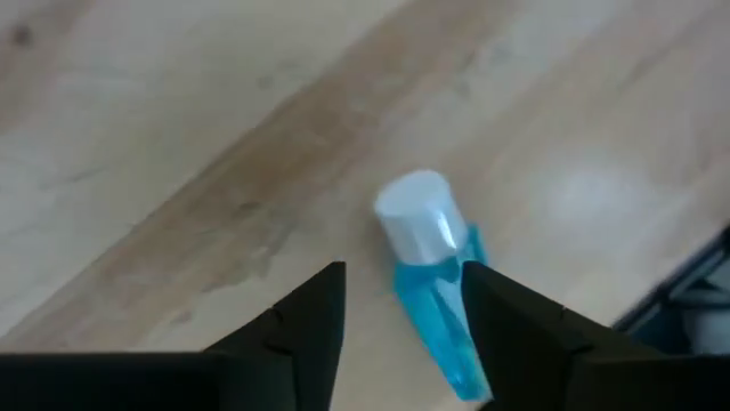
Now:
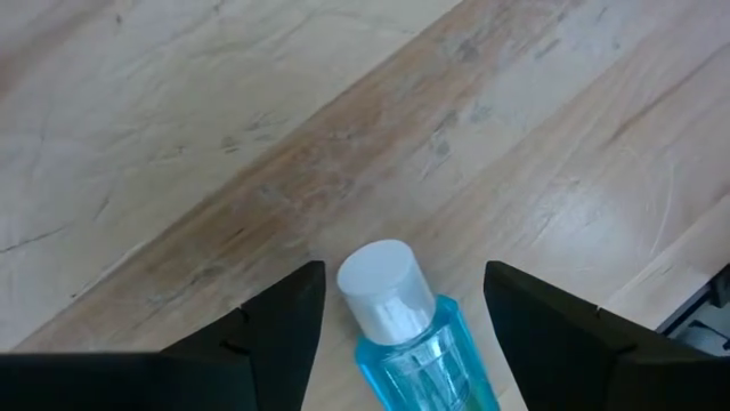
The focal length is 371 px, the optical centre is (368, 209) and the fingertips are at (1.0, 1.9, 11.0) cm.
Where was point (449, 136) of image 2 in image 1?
[470, 76]
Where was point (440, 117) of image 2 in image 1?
[459, 58]
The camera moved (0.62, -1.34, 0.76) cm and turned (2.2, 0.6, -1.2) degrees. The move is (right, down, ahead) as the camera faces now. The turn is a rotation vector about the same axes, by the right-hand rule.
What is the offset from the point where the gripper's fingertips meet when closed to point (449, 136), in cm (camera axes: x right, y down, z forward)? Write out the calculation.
Match in image 1: (470, 76)
Lens distortion: small
With the camera's turn undone = (470, 76) rotated by (-2.2, -0.6, 1.2) degrees = (467, 94)
Parallax in y = 94 - 136 = -42 px
Pixels from centre = 94 - 209 = -115 px
Depth = (focal length * move down - pixels from centre * move ahead) / parallax = (371 * (-1.34) - (-115) * 0.76) / (-42) = (-497.14 - (-87.4)) / (-42) = -409.74 / (-42) = 9.8 cm
Right of the camera = (x - centre x) * depth / focal length = (449 - 368) * 9.8 / 371 = 2.1 cm
Down from the camera = (y - centre y) * depth / focal length = (136 - 209) * 9.8 / 371 = -1.9 cm
Offset = (right, down, depth) - fingertips = (2.1, -1.9, 9.8) - (1.0, 1.9, 11.0) = (1.1, -3.8, -1.2) cm
Between the fingers? no
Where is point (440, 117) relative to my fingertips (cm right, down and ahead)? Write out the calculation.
Match in image 1: (459, 58)
Lens distortion: small
With the camera's turn undone = (459, 58) rotated by (-2.2, -0.6, 1.2) degrees = (457, 77)
Parallax in y = 77 - 117 = -40 px
Pixels from centre = 77 - 209 = -132 px
Depth = (focal length * move down - pixels from centre * move ahead) / parallax = (371 * (-1.34) - (-132) * 0.76) / (-40) = (-497.14 - (-100.32)) / (-40) = -396.82 / (-40) = 9.9 cm
Right of the camera = (x - centre x) * depth / focal length = (440 - 368) * 9.9 / 371 = 1.9 cm
Down from the camera = (y - centre y) * depth / focal length = (117 - 209) * 9.9 / 371 = -2.5 cm
Offset = (right, down, depth) - fingertips = (1.9, -2.5, 9.9) - (1.0, 1.9, 11.0) = (0.9, -4.4, -1.1) cm
Between the fingers? no
